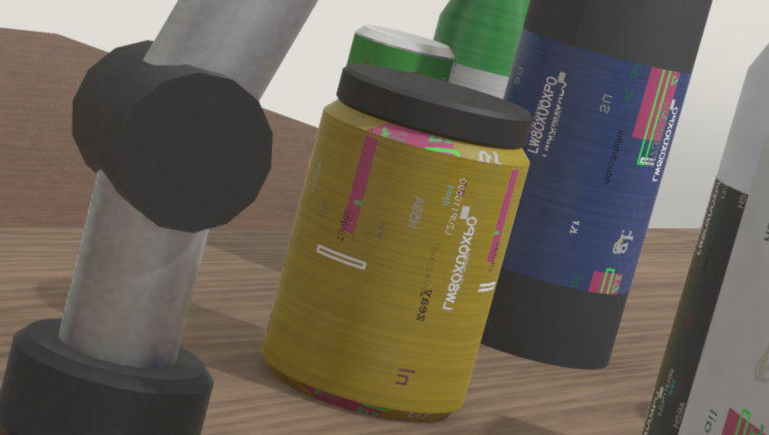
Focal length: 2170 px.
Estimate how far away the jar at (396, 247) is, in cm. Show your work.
True size ≈ 14.7 cm
Endpoints: (354, 410), (441, 80)
Size in the image = √((441 − 354)² + (410 − 80)²) = 341 px
Distance = focal length × true size ÷ size in the image = 2170 × 14.7 ÷ 341 = 93.5 cm
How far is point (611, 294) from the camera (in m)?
1.084
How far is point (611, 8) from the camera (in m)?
1.047
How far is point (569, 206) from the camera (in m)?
1.063
